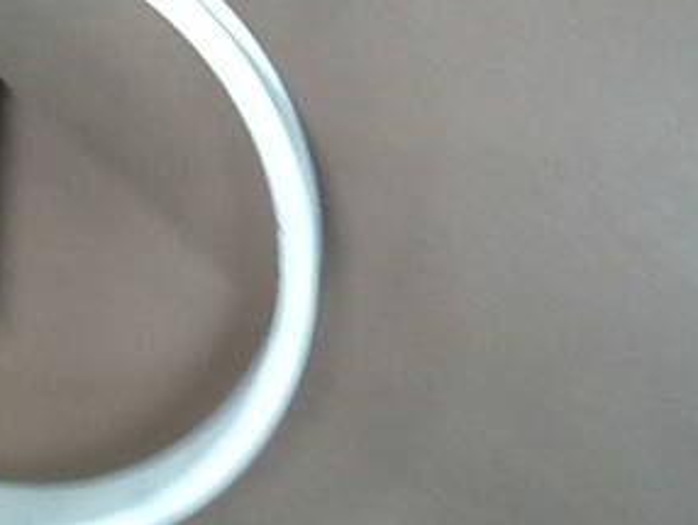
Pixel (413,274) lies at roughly 240 mm from the camera.
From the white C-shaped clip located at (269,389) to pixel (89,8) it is 101 mm.
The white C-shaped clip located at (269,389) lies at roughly 225 mm from the camera.
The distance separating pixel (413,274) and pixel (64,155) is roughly 93 mm.
